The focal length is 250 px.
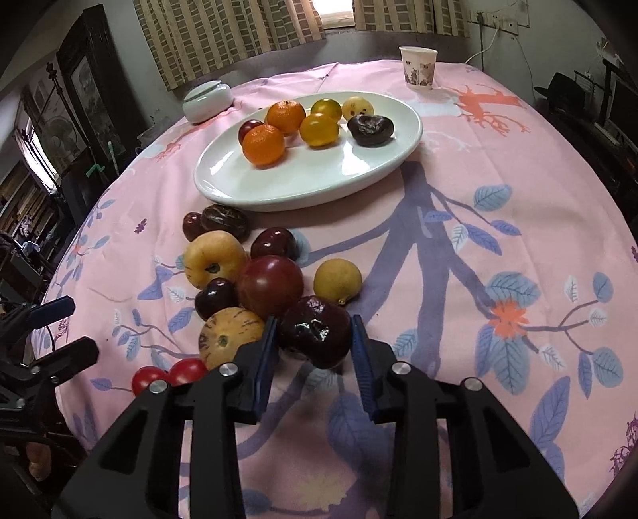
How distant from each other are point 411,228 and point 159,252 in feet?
0.775

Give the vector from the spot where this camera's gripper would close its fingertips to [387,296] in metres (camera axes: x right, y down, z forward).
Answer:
(0.042, -0.015, 0.015)

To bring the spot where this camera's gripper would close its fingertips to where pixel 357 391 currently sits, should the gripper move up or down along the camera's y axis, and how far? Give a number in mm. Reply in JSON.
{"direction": "down", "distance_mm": 32}

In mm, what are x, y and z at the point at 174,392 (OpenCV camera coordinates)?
(-48, 44, 64)

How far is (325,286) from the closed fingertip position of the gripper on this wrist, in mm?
24

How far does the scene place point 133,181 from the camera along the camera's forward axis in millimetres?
388

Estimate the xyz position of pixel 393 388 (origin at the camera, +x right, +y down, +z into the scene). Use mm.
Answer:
(25, 42, 70)

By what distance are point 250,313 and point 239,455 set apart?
0.085m

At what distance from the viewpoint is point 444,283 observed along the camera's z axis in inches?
5.42

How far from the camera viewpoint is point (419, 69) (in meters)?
0.311

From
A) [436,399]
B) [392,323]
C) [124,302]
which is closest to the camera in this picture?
[436,399]

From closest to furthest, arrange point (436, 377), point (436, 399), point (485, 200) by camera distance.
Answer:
point (436, 399), point (436, 377), point (485, 200)

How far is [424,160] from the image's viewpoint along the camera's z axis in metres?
0.213

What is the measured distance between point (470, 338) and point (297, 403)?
4.06 inches

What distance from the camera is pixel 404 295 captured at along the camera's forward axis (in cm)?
14.2

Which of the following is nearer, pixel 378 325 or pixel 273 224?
pixel 378 325

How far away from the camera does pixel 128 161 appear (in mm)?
1243

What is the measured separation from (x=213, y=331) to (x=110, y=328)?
17.4cm

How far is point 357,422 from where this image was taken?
104 millimetres

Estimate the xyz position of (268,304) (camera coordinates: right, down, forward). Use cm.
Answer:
(-2.6, 2.4, 12.9)

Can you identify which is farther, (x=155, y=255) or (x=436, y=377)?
(x=155, y=255)

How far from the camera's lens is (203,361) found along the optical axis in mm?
115

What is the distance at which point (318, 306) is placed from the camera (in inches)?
4.59

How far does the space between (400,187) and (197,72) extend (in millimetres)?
1349

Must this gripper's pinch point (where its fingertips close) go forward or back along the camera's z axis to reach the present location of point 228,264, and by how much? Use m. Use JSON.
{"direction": "forward", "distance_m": 0.031}

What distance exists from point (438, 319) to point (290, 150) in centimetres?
23.8

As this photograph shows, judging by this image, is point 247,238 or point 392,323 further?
point 247,238
